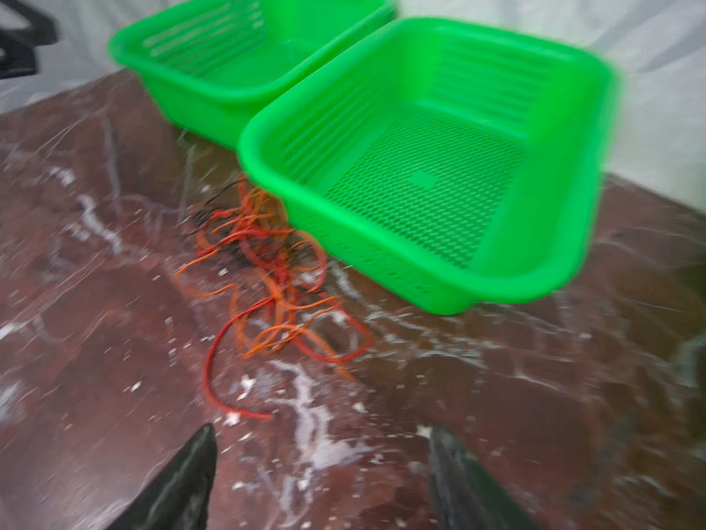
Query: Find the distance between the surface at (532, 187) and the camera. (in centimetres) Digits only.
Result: 34.0
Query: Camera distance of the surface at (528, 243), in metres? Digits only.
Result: 0.248
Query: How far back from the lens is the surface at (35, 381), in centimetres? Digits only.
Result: 20.9
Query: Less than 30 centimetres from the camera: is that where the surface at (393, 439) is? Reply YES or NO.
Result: YES
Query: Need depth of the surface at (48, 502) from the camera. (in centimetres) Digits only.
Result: 17.2
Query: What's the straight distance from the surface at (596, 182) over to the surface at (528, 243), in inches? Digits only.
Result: 2.3
